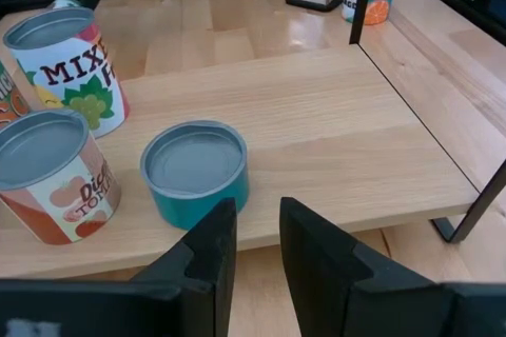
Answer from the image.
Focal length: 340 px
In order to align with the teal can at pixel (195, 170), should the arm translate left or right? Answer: left
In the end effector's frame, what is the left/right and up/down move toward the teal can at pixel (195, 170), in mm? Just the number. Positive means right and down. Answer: [-28, 25]
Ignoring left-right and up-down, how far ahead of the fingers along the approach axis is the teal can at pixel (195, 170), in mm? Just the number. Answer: 93
